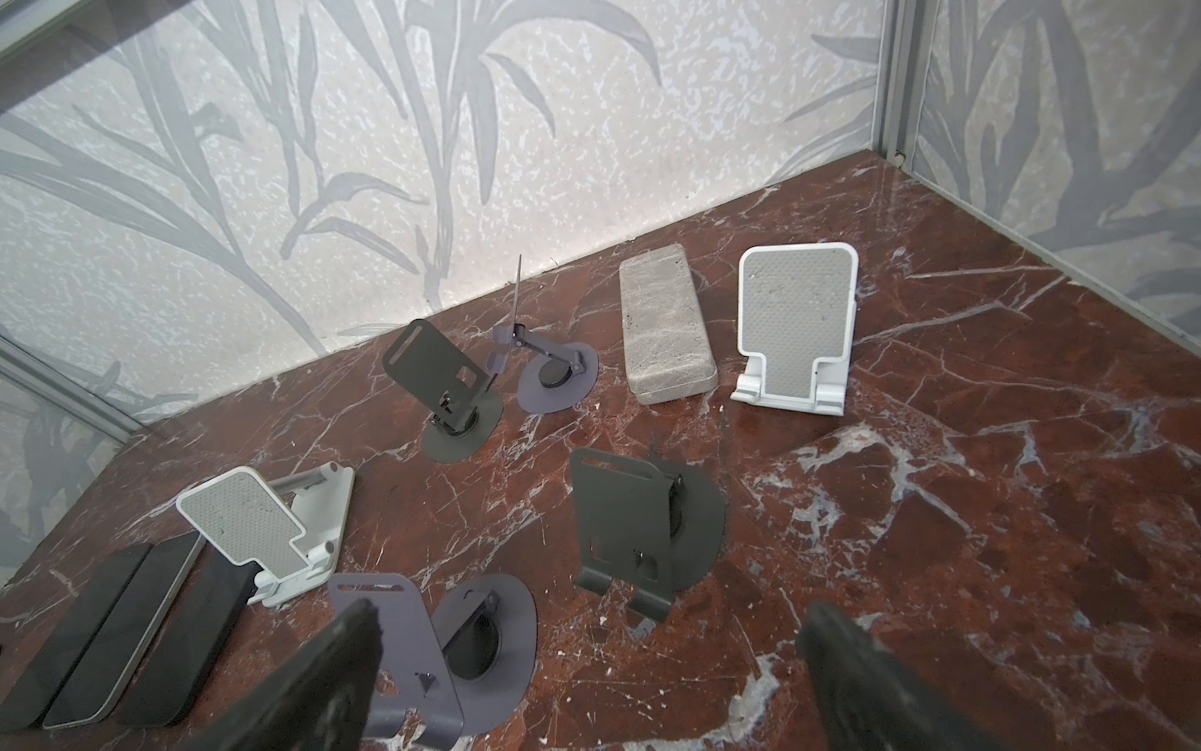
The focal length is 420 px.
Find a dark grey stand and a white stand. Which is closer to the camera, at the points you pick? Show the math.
Dark grey stand: pixel (648, 507), depth ≈ 21.6 cm
White stand: pixel (235, 507), depth ≈ 31.2 cm
Depths: 21.6 < 31.2
Closer: dark grey stand
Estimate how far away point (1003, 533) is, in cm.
21.1
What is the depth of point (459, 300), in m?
0.611
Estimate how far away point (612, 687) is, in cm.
22.7
